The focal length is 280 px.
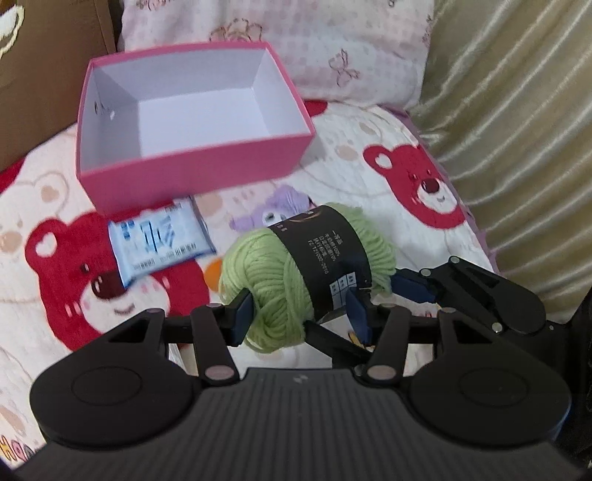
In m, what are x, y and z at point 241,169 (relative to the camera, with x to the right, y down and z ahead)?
(-0.072, -0.074, 0.342)

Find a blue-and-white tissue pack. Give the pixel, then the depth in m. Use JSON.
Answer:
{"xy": [159, 237], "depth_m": 0.301}

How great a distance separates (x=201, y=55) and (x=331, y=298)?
0.394 meters

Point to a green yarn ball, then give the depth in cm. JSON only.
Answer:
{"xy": [266, 274], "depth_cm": 14.4}

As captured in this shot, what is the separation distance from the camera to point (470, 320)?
0.266 feet

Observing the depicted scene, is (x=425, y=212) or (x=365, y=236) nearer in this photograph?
(x=365, y=236)

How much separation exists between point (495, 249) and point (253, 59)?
86.4 centimetres

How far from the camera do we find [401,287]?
0.188 m

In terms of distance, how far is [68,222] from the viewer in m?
0.274

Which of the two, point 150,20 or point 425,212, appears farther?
point 425,212

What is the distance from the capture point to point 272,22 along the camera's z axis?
1.206 ft

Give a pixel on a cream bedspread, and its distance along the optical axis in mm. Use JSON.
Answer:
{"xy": [352, 148], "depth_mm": 490}

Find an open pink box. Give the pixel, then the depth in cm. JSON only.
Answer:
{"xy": [192, 163], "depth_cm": 28.4}

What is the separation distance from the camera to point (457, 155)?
74.6cm

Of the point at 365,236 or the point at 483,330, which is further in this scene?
the point at 365,236

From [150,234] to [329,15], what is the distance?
0.457 metres

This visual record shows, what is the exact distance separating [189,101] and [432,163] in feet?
1.645

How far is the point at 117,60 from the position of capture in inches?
10.84

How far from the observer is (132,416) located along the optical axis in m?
0.040

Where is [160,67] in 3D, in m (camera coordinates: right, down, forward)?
(-0.209, -0.241, 0.329)

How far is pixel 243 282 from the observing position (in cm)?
14.4
